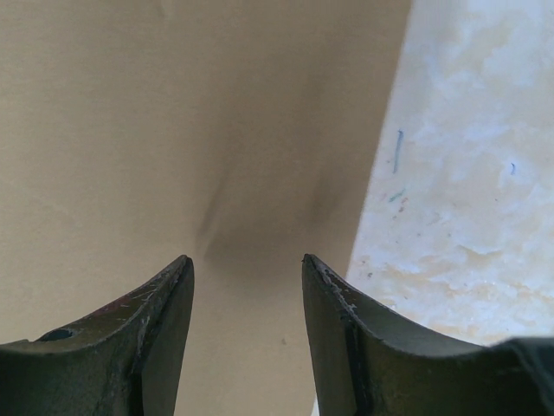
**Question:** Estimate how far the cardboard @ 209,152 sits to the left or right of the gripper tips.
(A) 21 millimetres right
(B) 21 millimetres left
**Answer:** (B) 21 millimetres left

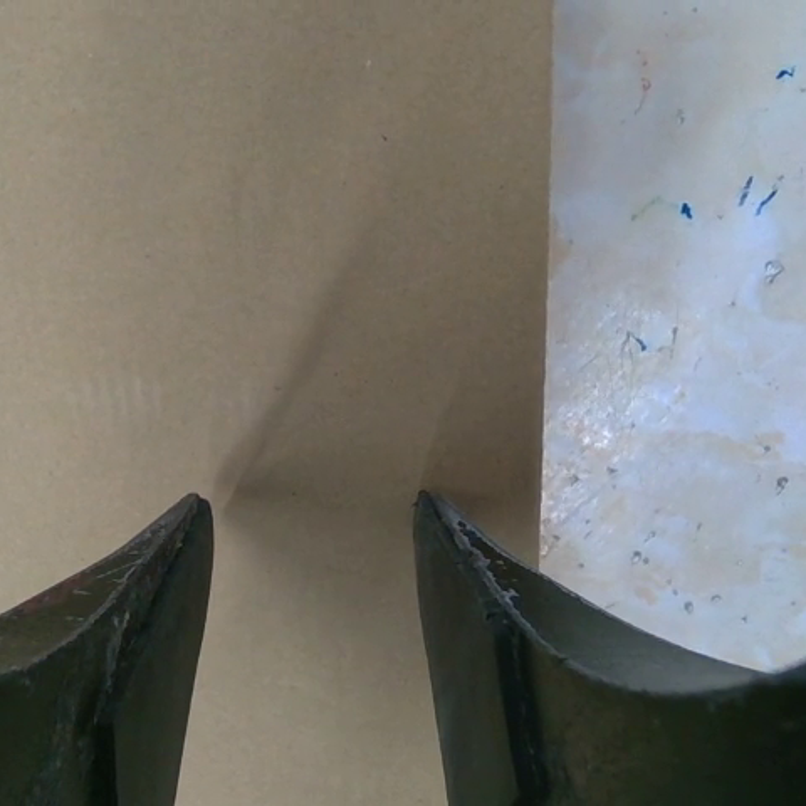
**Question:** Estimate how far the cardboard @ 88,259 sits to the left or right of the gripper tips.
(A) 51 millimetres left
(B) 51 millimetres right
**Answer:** (A) 51 millimetres left

